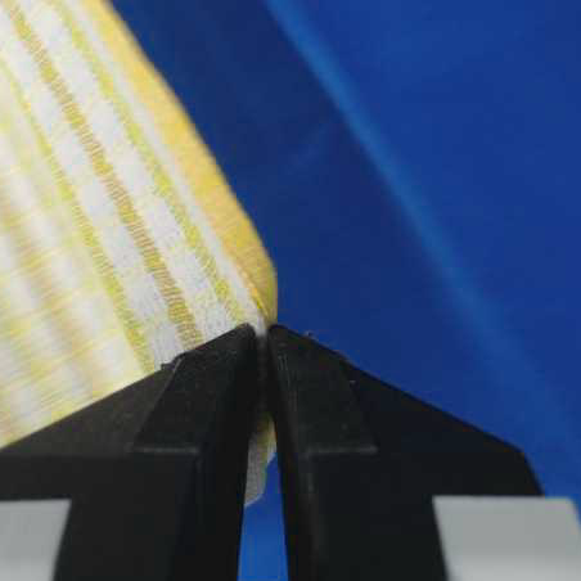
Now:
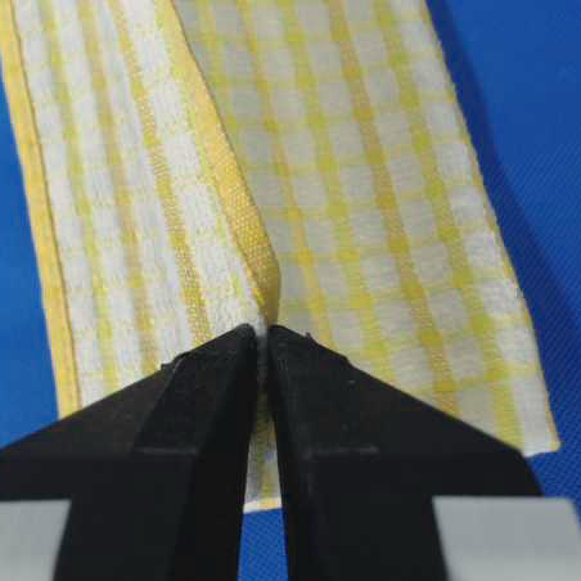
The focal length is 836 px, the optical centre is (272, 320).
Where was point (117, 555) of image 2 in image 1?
on the gripper
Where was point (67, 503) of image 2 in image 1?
on the gripper
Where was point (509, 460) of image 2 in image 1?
on the gripper
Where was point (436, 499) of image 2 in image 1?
on the gripper
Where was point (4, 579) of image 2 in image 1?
on the gripper
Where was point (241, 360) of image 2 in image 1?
on the gripper
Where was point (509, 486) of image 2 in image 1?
on the gripper
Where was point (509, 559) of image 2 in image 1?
on the gripper
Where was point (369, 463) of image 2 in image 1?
on the gripper
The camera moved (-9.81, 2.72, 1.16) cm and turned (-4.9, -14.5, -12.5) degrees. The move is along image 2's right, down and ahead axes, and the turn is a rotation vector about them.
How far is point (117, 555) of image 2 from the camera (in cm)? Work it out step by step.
Same point in image 1: it moves with the camera, so can't triangulate
Estimated depth ≈ 7.7 cm
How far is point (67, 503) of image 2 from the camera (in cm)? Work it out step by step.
Same point in image 1: it moves with the camera, so can't triangulate
Estimated depth ≈ 7.9 cm
